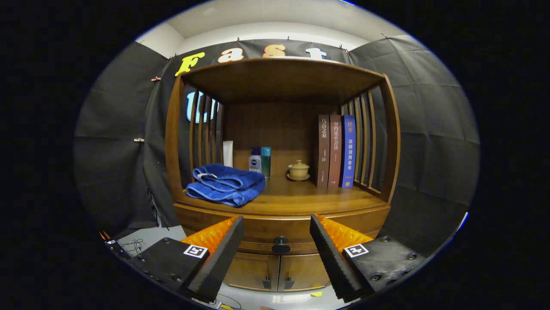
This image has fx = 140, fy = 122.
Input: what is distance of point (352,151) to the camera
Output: 40.6 cm
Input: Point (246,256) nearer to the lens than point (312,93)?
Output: Yes
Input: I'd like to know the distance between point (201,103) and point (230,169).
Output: 27.2 cm
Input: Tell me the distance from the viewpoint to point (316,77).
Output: 30.6 cm
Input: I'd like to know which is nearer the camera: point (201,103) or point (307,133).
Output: Point (201,103)
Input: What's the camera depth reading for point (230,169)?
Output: 41.5 cm
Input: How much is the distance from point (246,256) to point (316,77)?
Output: 55.2 cm
